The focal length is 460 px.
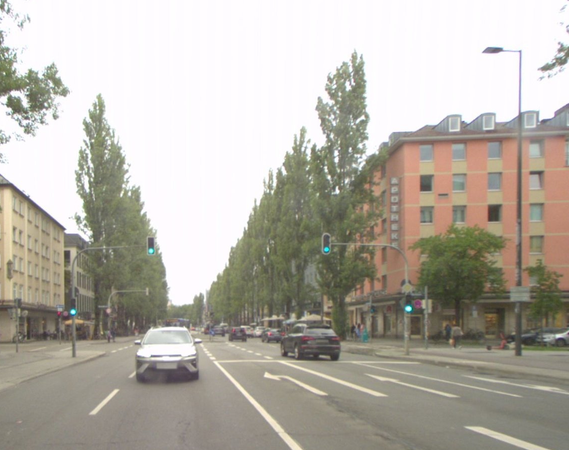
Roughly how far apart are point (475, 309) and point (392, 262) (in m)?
10.7

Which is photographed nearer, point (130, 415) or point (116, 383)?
point (130, 415)

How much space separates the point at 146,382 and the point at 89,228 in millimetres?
45589

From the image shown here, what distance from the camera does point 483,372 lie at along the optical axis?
17.0m

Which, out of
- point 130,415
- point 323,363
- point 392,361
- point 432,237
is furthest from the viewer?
point 432,237

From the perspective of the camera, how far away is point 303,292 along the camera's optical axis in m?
62.1

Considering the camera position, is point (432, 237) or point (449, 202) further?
point (449, 202)

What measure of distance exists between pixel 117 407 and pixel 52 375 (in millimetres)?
7735

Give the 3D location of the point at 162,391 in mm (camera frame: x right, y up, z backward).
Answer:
(-3021, -4088, -10623)

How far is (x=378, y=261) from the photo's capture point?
5287cm

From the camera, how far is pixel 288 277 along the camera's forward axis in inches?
2794

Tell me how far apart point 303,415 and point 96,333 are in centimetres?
4996

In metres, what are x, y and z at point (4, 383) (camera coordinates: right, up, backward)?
(-8.16, -4.44, -11.41)

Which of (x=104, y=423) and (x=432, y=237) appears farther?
(x=432, y=237)

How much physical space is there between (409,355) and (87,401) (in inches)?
723

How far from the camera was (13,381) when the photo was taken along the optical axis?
12.0m

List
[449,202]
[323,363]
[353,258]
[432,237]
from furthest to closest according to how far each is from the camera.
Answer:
[449,202], [353,258], [432,237], [323,363]

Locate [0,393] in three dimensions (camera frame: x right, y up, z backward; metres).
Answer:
(-7.14, -4.09, -9.79)

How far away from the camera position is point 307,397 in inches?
382

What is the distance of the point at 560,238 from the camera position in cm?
4869

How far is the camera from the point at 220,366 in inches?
667

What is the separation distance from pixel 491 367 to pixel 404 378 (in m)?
4.74

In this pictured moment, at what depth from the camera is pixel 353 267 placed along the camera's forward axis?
44.0 metres
